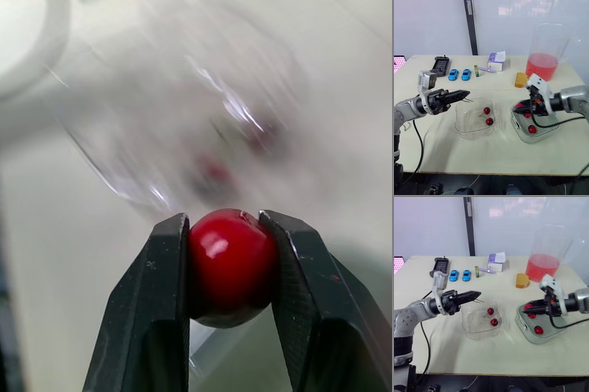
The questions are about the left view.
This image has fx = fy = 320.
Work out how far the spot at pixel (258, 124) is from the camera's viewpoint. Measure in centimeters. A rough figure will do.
27

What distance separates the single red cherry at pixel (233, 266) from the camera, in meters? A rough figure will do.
0.07

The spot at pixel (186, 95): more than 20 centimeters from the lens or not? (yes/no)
yes

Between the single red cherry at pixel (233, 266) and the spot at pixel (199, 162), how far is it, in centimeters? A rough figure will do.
20

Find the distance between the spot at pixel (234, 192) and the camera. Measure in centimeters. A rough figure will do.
25

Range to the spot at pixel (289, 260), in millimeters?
72

